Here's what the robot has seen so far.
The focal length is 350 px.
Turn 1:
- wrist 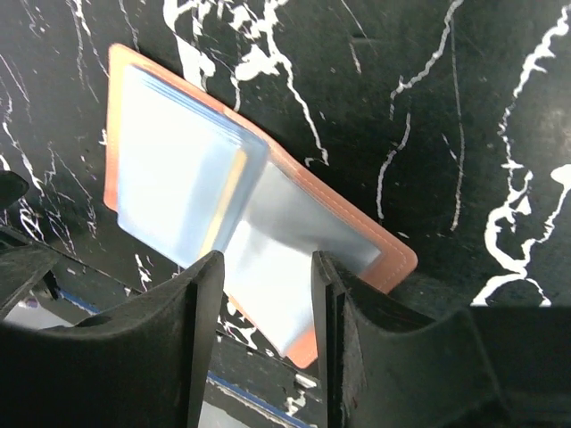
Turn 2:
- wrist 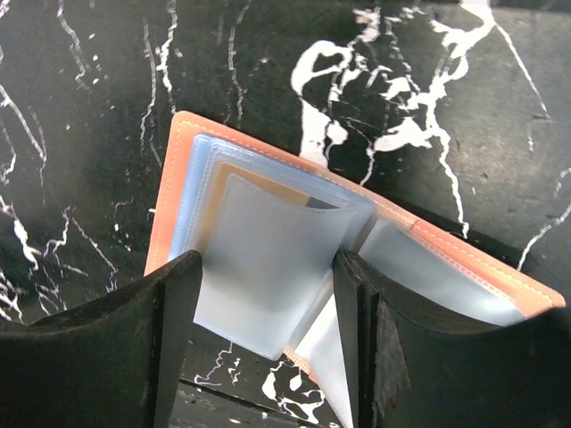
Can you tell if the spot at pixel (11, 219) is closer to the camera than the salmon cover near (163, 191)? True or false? false
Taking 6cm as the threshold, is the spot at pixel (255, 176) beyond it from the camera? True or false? true
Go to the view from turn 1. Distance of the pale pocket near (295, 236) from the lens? 15.3cm
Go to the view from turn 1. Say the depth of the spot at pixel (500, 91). 10.4cm
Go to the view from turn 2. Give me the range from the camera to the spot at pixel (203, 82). 13.2cm
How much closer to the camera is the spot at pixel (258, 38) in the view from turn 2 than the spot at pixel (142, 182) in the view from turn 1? 6.0cm
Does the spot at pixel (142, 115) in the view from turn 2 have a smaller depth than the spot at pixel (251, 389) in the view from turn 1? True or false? true
